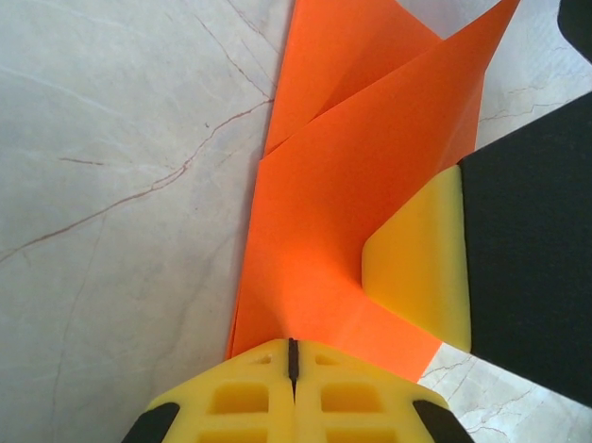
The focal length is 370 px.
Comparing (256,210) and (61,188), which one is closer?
(61,188)

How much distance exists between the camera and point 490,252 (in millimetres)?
65

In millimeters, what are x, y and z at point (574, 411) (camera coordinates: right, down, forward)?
(188, 128, 250)

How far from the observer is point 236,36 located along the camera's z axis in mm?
81

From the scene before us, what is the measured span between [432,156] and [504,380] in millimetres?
127

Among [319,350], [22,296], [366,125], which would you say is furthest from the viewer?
[366,125]

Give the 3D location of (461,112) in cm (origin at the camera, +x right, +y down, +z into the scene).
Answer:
(5.9, -3.9, 13.3)

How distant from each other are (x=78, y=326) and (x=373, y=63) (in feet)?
0.32

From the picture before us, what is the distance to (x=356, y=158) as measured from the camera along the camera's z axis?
103 millimetres

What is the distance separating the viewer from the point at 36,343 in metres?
0.06

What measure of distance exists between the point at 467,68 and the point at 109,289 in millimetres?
134

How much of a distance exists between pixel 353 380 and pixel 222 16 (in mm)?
80

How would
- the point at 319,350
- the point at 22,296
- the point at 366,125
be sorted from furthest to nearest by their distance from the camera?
the point at 366,125, the point at 319,350, the point at 22,296

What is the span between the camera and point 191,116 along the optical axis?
76 millimetres

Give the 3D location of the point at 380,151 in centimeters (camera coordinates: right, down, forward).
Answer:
(2.4, -2.0, 10.8)

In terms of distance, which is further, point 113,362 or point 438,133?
point 438,133

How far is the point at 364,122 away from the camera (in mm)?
104

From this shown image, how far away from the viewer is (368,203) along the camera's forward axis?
0.11 m

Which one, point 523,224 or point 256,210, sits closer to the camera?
point 523,224

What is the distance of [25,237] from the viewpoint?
0.200 feet

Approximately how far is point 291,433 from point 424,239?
4.4cm

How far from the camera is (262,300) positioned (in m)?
0.09
